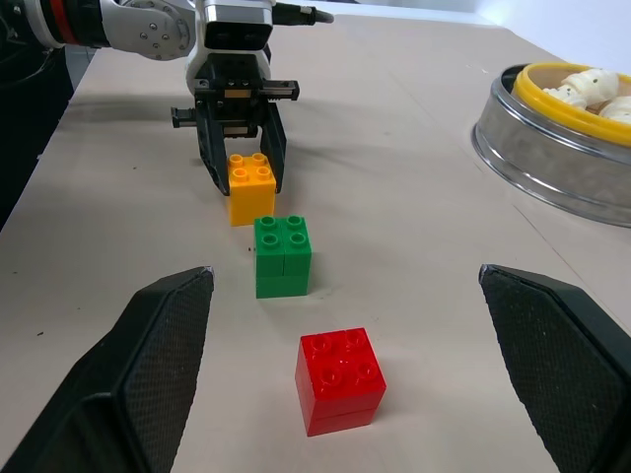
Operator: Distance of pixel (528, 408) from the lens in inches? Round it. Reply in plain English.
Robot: Looking through the camera, pixel (528, 408) is about 3 inches away.
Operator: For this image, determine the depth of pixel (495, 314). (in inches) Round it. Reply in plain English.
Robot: The depth at pixel (495, 314) is 4 inches.
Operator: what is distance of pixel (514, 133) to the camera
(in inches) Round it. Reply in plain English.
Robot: Measured from the camera, pixel (514, 133) is 14 inches away.
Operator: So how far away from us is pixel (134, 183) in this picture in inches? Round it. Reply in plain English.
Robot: Along the camera's viewing axis, pixel (134, 183) is 11 inches out.
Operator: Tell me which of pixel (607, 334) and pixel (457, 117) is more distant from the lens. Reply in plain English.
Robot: Of pixel (607, 334) and pixel (457, 117), the one sitting further away is pixel (457, 117).
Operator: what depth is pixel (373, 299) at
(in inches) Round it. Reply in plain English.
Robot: Relative to the camera, pixel (373, 299) sits at a depth of 9 inches.
